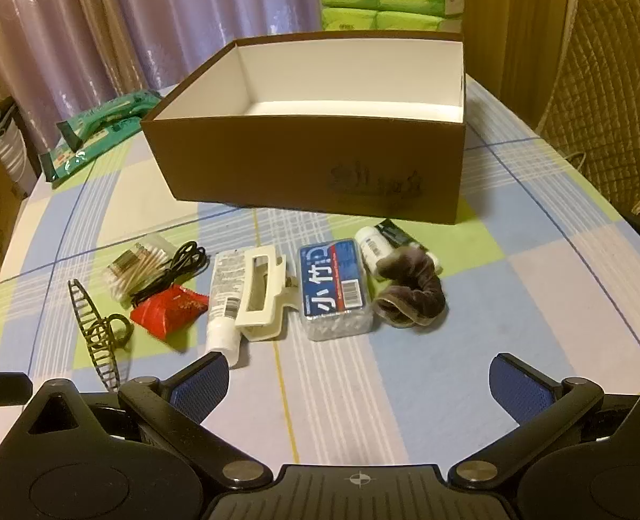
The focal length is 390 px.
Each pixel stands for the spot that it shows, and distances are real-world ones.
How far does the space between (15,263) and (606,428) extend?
65.3 cm

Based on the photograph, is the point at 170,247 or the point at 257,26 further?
the point at 257,26

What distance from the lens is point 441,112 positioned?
1.686ft

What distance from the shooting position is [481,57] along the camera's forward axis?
0.836m

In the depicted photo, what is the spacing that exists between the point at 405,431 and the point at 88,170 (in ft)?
2.039

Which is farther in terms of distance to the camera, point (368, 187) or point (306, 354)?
point (368, 187)

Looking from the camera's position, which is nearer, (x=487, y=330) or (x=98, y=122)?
(x=487, y=330)

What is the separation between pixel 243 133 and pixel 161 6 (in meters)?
1.352

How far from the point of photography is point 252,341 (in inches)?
12.94

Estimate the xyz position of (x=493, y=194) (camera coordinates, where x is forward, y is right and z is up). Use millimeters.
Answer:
(401, 187, 73)

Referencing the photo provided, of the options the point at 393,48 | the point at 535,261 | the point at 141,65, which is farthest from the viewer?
the point at 141,65

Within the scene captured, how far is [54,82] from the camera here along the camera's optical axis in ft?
4.109

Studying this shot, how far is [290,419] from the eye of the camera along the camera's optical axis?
0.913ft

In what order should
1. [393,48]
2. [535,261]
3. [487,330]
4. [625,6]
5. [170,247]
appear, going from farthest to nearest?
[625,6]
[393,48]
[170,247]
[535,261]
[487,330]

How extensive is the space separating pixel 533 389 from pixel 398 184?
29.0cm

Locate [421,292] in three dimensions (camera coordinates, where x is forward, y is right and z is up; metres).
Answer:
(0.294, 0.077, -0.025)

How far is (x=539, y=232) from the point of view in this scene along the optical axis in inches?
13.99

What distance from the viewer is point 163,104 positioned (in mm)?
422

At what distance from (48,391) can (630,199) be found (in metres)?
0.969

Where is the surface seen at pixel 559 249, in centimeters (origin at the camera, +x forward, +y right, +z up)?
(33.6, 23.0, 1.1)

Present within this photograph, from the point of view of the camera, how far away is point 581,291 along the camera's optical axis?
30.1cm

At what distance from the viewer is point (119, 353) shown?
341 mm

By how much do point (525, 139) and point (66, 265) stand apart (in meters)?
0.619
